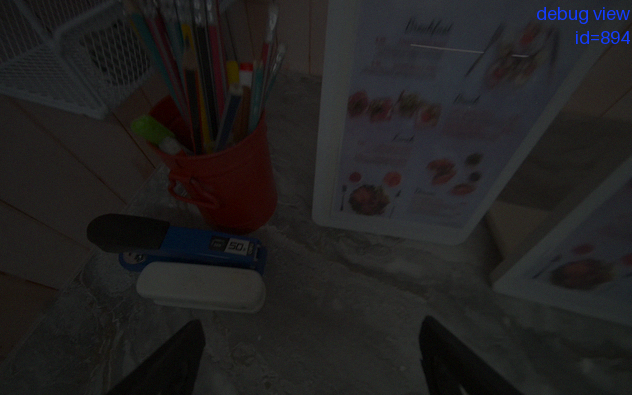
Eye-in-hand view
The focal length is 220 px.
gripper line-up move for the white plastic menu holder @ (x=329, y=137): Right by 0.02 m, up by 0.05 m.
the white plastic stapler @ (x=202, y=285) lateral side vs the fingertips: Left.
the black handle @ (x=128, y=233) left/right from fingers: Left by 0.16 m.
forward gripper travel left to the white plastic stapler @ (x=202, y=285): 0.07 m.
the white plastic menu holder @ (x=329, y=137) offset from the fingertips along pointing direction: 0.13 m.
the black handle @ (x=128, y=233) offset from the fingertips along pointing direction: 0.10 m.
